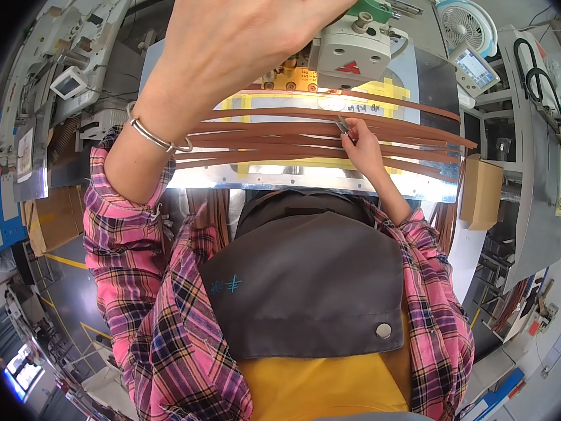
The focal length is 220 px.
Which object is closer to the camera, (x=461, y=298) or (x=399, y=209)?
(x=399, y=209)

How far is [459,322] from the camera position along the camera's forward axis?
0.16 meters

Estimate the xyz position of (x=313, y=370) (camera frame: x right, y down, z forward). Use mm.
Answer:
(25, 135, 143)

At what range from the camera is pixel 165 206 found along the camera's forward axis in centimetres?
74.7

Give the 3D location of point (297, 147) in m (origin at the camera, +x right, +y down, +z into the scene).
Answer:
(0.036, -0.139, 0.459)

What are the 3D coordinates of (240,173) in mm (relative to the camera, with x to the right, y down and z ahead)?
(-91, -84, 486)

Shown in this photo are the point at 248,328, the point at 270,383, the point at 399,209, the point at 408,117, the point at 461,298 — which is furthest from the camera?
the point at 461,298

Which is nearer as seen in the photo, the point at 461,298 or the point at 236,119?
the point at 236,119

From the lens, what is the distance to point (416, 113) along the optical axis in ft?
1.44

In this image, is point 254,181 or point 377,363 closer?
point 377,363

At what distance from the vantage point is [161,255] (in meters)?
0.25

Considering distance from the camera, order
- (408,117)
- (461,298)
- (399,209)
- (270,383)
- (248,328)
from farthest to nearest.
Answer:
(461,298) > (408,117) > (399,209) > (248,328) > (270,383)

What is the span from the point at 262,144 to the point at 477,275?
2.47 m

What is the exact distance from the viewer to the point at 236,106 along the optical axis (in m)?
0.45

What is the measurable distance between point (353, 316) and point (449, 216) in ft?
3.32

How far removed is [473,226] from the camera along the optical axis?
2.524 ft

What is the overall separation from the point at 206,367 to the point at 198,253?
240mm

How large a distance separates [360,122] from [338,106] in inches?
3.91

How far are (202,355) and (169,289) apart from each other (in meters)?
0.07

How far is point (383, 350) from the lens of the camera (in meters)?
0.15

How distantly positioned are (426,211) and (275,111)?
2.719 feet

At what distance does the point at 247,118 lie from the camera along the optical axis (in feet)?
1.51

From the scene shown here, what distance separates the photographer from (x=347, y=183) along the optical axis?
484 mm
